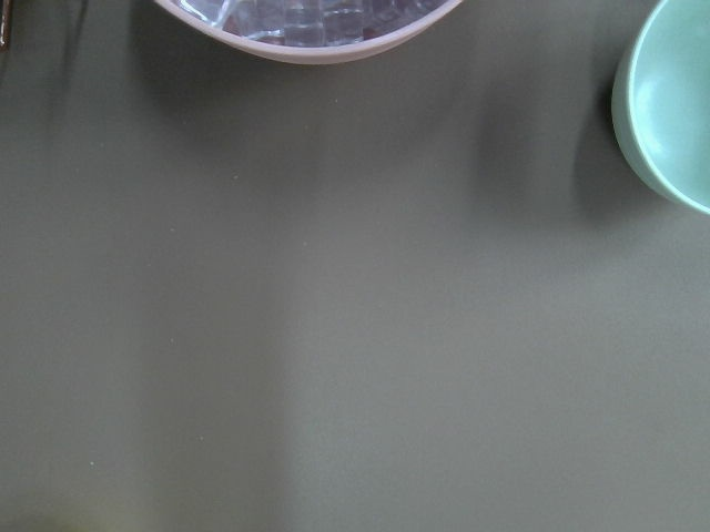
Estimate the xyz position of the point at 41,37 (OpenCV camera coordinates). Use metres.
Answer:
(-0.186, -0.134, 0.302)

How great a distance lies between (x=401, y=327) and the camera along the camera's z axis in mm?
322

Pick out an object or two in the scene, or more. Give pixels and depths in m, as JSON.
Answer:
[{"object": "green bowl", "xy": [677, 99], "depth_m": 0.305}]

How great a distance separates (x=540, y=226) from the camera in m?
0.317

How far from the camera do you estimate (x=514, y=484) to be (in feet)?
1.088

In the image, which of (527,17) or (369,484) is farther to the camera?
(369,484)

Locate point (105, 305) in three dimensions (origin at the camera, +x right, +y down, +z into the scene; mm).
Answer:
(-155, 25, 317)

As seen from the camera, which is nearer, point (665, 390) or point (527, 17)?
point (527, 17)

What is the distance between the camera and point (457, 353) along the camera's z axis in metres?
0.324

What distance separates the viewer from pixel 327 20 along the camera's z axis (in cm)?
28.9

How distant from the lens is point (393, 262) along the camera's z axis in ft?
1.043

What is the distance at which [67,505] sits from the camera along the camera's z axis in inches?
12.88

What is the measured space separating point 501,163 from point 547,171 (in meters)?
0.029

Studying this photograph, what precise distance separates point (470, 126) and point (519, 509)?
0.247m

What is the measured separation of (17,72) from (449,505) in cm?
37.8

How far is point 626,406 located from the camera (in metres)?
0.328

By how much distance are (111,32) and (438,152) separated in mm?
207
